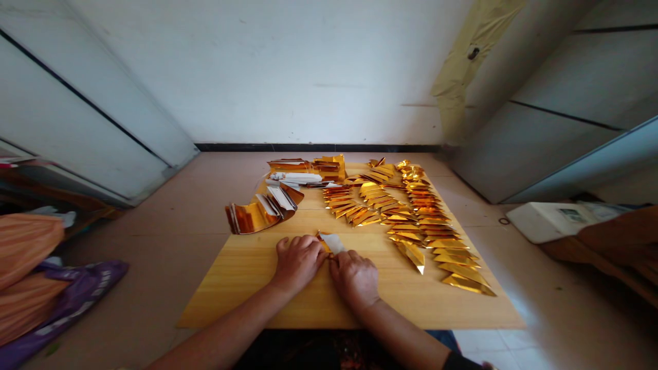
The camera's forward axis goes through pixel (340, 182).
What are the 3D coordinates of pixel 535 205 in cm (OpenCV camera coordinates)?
(115.2, 17.7, 95.9)

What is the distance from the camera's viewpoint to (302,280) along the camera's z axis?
0.282m

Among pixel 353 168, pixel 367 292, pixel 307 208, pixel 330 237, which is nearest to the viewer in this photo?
pixel 367 292

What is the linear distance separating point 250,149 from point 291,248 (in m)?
1.667

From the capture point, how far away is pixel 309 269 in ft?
0.978

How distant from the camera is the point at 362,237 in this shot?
1.335 ft

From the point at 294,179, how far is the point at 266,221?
6.78 inches

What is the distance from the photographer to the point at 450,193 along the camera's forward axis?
134.9cm

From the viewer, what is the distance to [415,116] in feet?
4.576

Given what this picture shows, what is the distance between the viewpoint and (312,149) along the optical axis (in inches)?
67.06

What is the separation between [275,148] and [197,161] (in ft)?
2.395

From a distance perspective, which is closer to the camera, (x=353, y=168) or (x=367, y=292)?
(x=367, y=292)

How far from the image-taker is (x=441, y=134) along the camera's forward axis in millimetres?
1504

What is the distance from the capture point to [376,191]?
0.521 m

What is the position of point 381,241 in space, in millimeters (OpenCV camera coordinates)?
(99, 192, 396)

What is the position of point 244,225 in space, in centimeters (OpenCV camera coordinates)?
(-22.4, 13.2, 37.4)

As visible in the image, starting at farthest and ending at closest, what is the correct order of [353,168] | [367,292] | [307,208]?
1. [353,168]
2. [307,208]
3. [367,292]

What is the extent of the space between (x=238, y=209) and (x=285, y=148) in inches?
55.59

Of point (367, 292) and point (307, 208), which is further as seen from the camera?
point (307, 208)

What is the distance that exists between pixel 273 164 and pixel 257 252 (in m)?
0.367

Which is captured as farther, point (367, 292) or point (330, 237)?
point (330, 237)

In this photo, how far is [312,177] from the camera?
19.41 inches

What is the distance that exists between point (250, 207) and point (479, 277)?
569 millimetres
